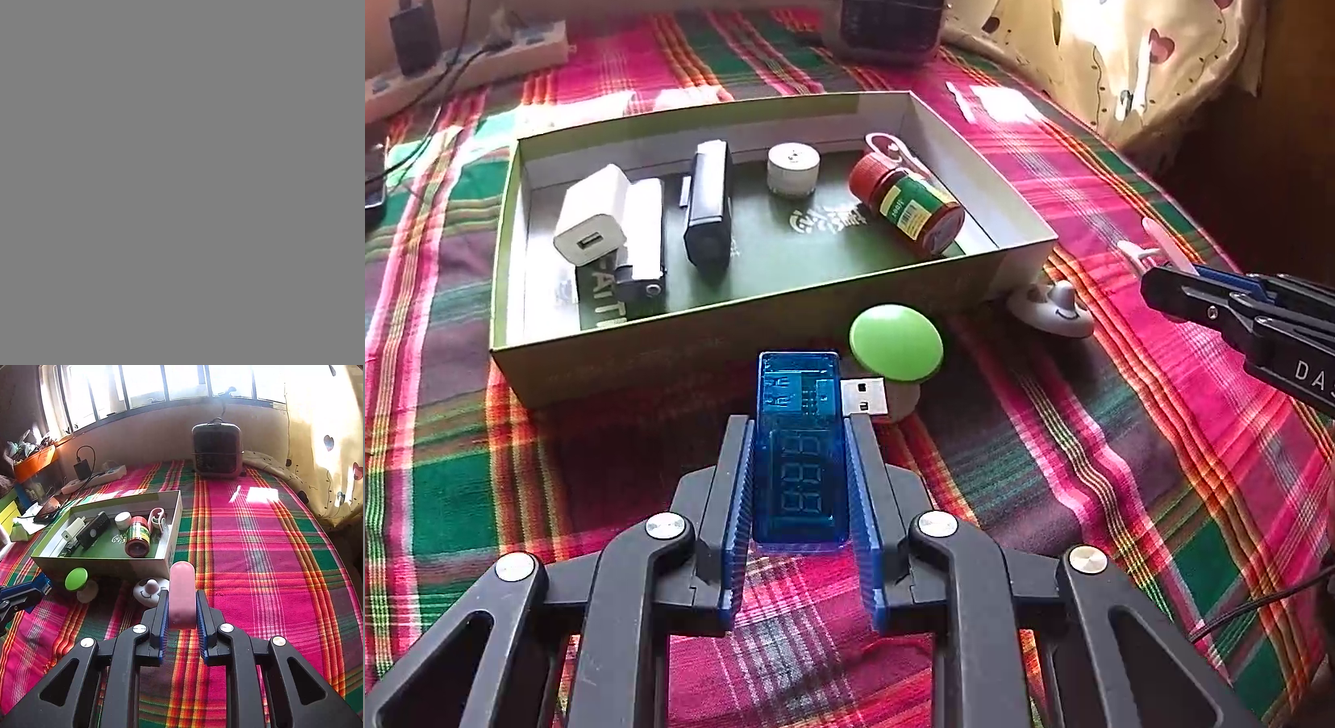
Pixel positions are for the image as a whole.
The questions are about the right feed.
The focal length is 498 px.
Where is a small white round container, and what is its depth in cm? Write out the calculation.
Pixel: (792, 167)
Opposite edges: (767, 171), (818, 171)
Span in pixels = 818 - 767 = 51 px
Actual span ~ 2.7 cm
Distance = focal length * actual span / span in pixels = 498 * 2.7 / 51 = 26.4 cm
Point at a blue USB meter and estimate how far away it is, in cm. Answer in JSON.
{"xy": [798, 447], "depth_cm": 11.2}
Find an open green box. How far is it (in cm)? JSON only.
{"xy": [713, 335], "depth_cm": 17.0}
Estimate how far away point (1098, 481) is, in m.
0.164
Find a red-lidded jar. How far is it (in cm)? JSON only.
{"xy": [905, 205], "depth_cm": 22.6}
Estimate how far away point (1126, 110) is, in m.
0.488
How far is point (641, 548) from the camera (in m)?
0.071
